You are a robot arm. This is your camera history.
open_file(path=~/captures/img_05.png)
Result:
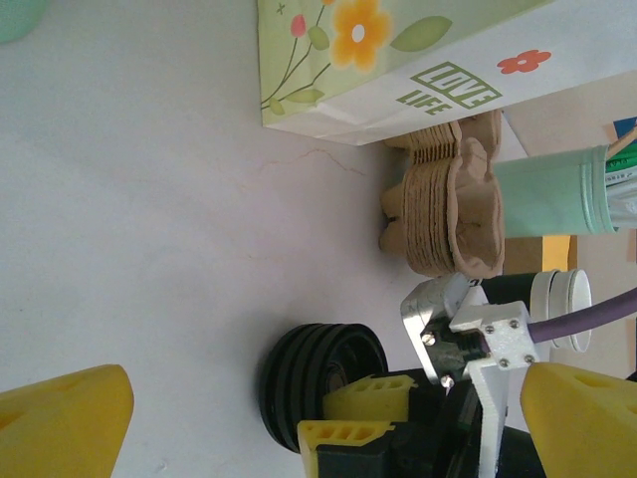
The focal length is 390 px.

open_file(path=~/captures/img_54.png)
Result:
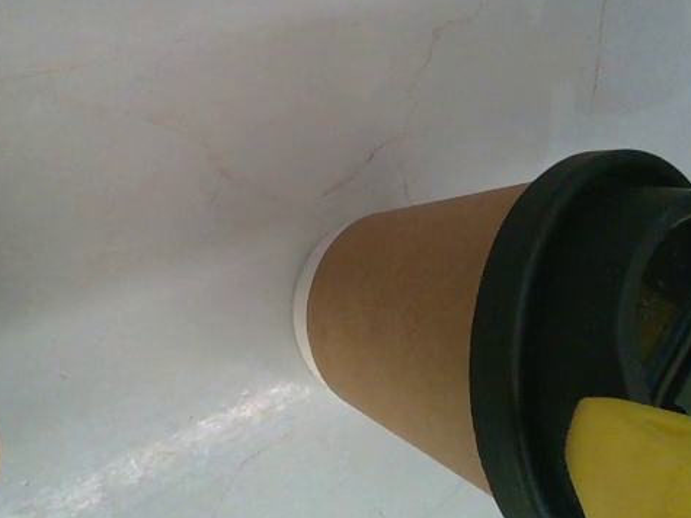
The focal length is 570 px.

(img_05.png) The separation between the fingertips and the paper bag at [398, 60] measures 17.1 centimeters.
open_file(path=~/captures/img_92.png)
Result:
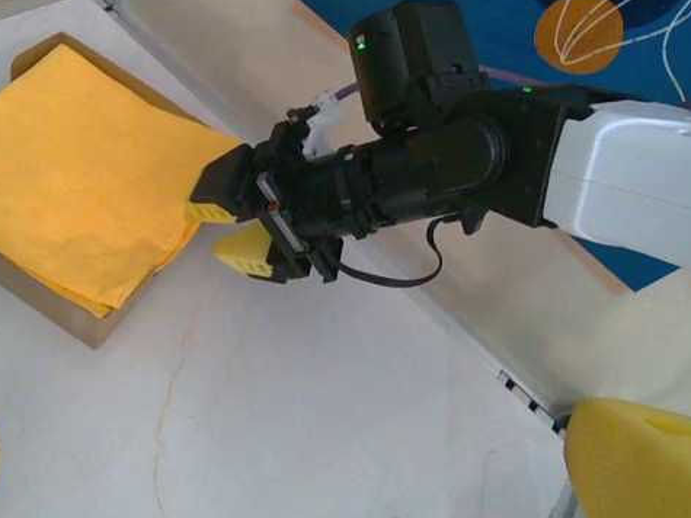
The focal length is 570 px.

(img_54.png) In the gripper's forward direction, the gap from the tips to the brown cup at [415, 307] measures 3.6 centimeters.
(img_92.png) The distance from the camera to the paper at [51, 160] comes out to 46.7 centimeters.
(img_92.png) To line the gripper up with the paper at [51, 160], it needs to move 18.3 centimeters left.
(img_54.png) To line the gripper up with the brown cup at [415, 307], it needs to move 3.0 centimeters right.
